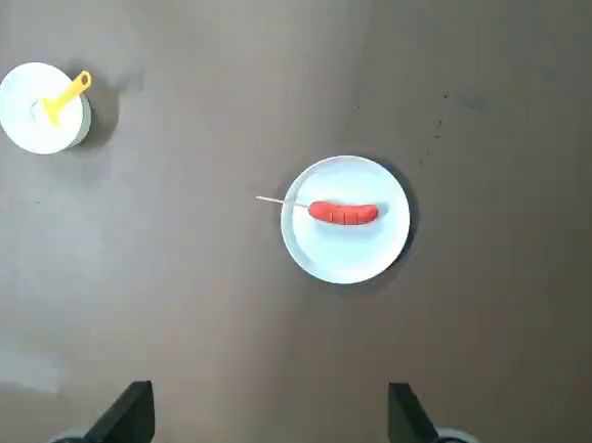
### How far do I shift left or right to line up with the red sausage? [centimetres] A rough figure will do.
right: 5

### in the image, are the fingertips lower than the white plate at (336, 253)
yes

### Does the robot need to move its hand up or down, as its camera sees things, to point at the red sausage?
up

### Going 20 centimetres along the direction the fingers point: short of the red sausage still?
yes

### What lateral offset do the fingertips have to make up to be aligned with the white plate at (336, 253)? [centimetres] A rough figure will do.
right: 7

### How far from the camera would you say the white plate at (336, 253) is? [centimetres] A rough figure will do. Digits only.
59

